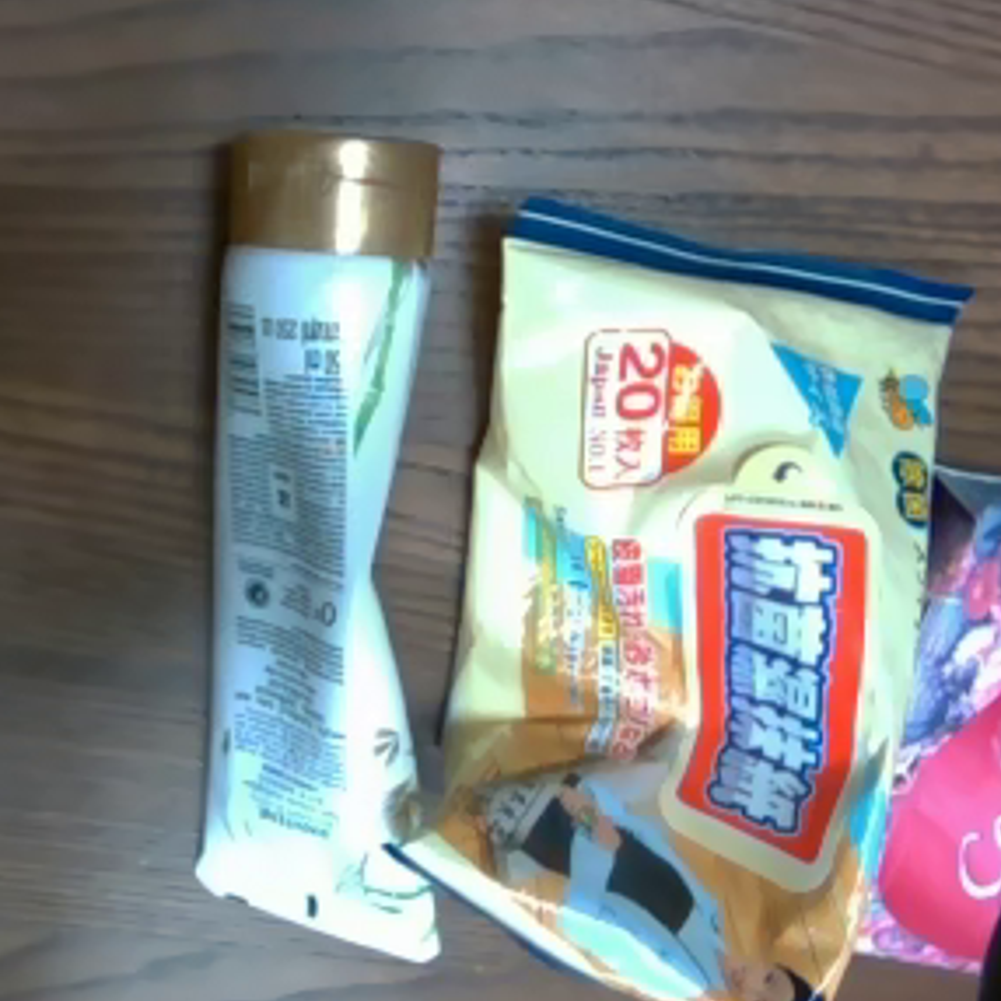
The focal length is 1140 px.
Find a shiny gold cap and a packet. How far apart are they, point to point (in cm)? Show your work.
Shiny gold cap: pixel (334, 194), depth: about 24.6 cm
Packet: pixel (698, 519), depth: about 28.0 cm
Gap in the image plane: about 11.3 cm
Depth gap = 28.0 - 24.6 = 3.4 cm
Total distance = sqrt(gap in the image plane^2 + depth gap^2) = sqrt(11.3^2 + 3.4^2) = 11.8 cm
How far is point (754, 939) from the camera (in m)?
0.275
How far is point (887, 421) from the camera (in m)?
0.284
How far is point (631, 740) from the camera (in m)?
0.307
